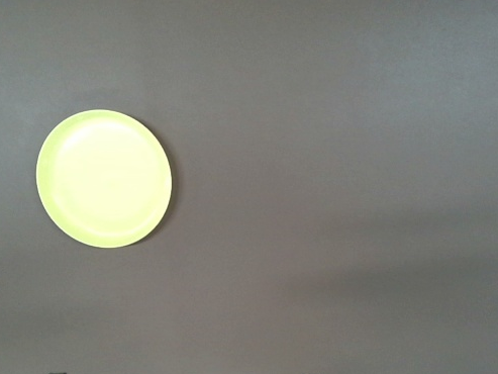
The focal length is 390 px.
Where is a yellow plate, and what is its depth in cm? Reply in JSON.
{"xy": [103, 166], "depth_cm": 54.3}
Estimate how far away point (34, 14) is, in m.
0.504
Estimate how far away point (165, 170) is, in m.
0.534
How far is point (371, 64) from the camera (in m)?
0.501
